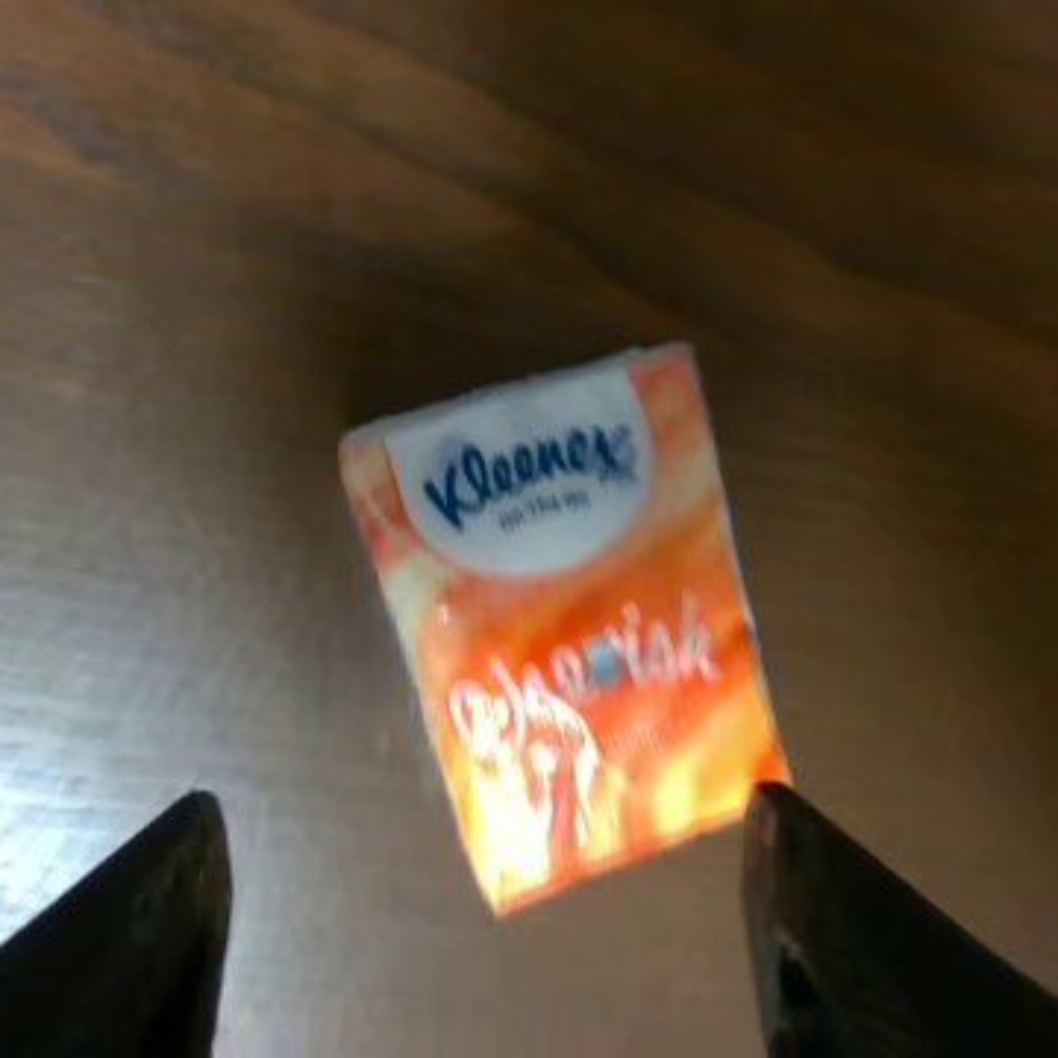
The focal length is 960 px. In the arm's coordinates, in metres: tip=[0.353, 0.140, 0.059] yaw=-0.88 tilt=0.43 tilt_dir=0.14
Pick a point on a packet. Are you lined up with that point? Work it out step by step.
Packet: pixel (533, 489)
Spot straight below the gripper: (377, 704)
Gap right in the picture ≈ 0.017 m
Gap up in the picture ≈ 0.038 m
Picture right, in the arm's axes = (cos(yaw), sin(yaw)) = (cos(-0.88), sin(-0.88)) = (0.637, -0.771)
Picture up, in the arm's axes = (-sin(yaw), cos(yaw)) = (0.771, 0.637)
Move = gap right × picture right + gap up × picture up = 0.017 × (0.637, -0.771) + 0.038 × (0.771, 0.637) = (0.040, 0.011) m
Goal = tip + move = (0.353, 0.140) + (0.040, 0.011) = (0.393, 0.151) m
Distance to move = √(0.040² + 0.011²) = 0.041 m
Lined up (within 0.02 m)? 0.041 ≥ 0.02, so no
